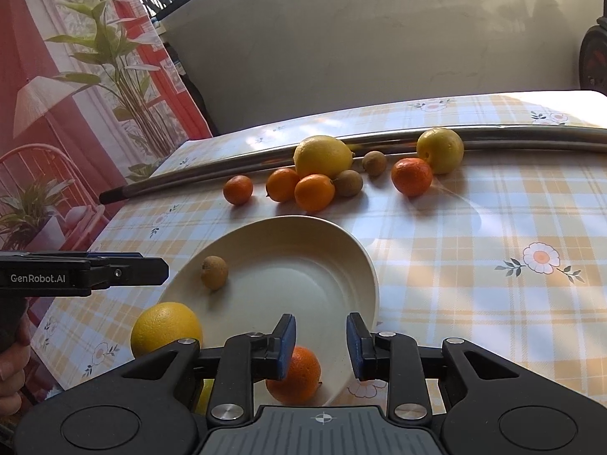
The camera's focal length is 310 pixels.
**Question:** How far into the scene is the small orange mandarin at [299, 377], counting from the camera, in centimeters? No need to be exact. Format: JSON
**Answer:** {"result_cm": 13}

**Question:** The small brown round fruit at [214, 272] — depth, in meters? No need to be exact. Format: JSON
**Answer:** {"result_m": 0.27}

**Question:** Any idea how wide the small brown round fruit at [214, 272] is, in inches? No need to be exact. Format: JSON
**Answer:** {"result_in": 1}

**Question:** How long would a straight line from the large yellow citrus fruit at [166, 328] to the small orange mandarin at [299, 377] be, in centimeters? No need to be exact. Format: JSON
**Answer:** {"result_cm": 13}

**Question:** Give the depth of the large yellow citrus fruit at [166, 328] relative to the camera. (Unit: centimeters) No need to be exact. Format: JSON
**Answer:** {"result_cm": 21}

